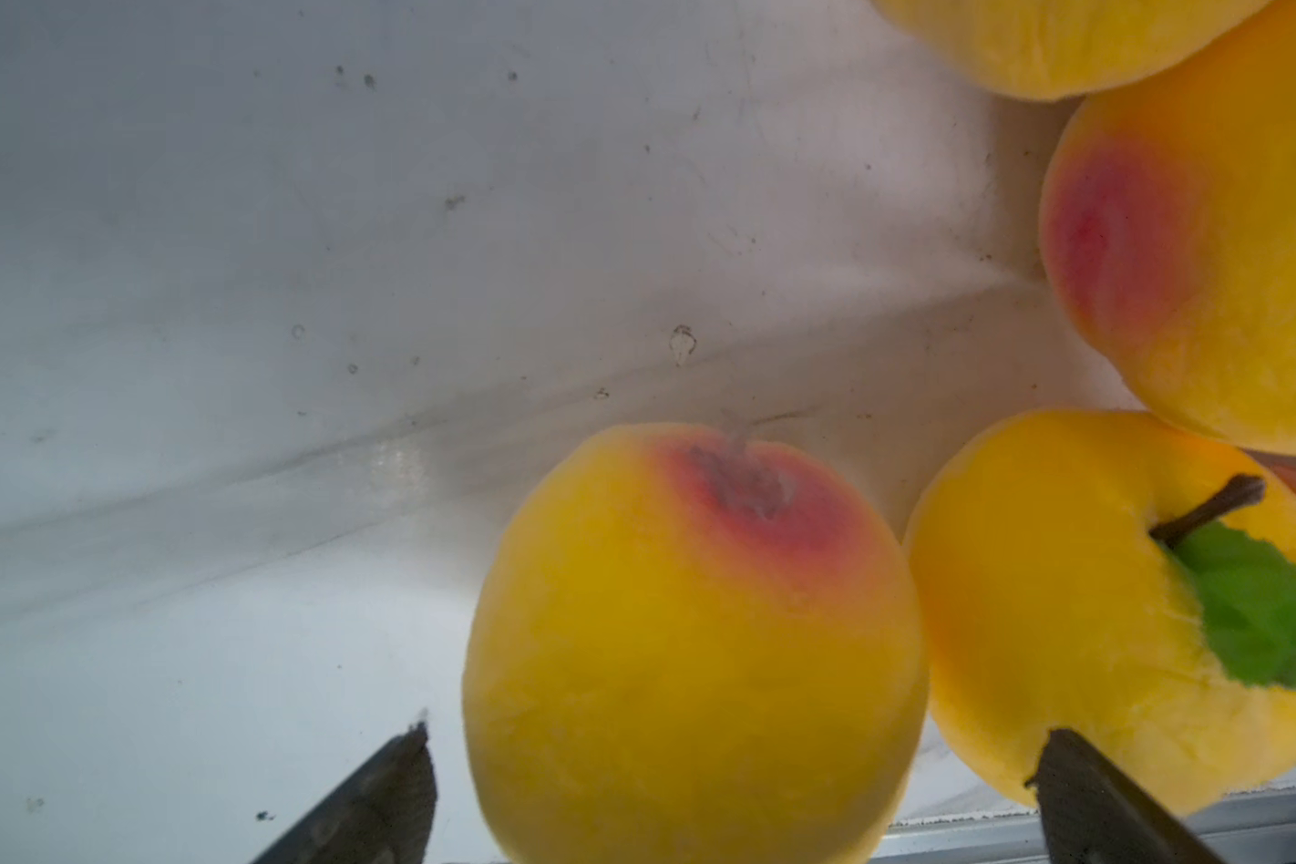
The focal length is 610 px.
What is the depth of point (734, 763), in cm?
7.6
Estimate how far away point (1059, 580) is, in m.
0.101
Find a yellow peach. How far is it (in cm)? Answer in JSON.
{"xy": [696, 684], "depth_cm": 7.7}
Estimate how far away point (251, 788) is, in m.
0.137
